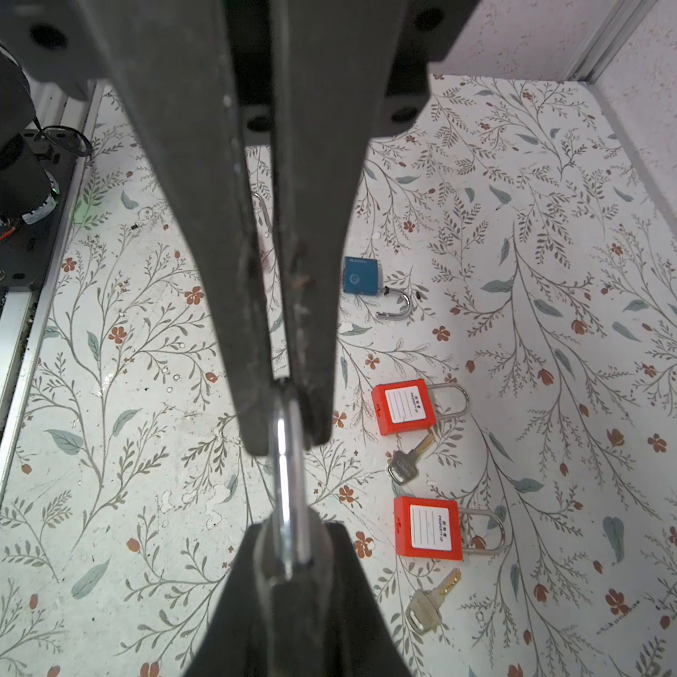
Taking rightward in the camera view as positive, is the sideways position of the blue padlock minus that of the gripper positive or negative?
Positive
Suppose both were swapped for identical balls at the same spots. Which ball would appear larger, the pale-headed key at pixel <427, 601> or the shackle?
The shackle
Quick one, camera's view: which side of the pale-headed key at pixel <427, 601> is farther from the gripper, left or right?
Right
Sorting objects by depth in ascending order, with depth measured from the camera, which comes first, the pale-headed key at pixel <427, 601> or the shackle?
The shackle
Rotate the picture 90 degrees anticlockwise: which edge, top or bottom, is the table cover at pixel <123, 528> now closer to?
Bottom
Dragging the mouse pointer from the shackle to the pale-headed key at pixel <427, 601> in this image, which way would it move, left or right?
Right
